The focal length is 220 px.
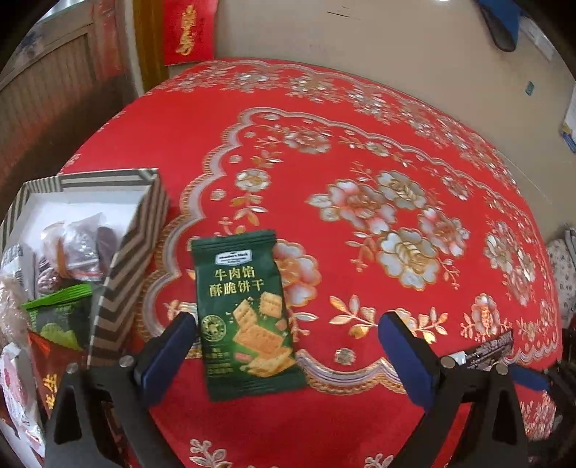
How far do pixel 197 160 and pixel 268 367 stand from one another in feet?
0.569

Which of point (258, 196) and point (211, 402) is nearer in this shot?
point (211, 402)

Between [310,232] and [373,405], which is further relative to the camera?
[310,232]

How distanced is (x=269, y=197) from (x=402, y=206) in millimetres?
118

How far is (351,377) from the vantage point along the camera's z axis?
0.105 m

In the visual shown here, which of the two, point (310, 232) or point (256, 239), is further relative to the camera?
point (310, 232)

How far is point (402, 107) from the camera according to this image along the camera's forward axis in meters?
0.347

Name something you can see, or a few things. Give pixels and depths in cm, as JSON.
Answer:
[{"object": "green bag", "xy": [246, 316], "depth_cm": 10.8}, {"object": "table", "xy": [362, 144], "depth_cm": 23.1}, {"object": "box", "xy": [125, 275], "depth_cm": 9.6}]

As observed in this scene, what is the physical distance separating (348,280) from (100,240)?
15.9cm

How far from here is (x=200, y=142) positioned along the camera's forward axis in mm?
199

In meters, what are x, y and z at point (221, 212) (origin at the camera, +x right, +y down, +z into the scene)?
(-0.048, -0.016, 0.154)

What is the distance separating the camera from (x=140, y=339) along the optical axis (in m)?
0.099

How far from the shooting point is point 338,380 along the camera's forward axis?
103mm

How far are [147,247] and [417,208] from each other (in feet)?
0.731

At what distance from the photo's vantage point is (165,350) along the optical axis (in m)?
0.070

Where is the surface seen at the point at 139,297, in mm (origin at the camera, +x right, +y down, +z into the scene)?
(-92, 38, 112)

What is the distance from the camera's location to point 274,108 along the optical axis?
0.253 m

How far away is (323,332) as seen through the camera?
0.388 ft
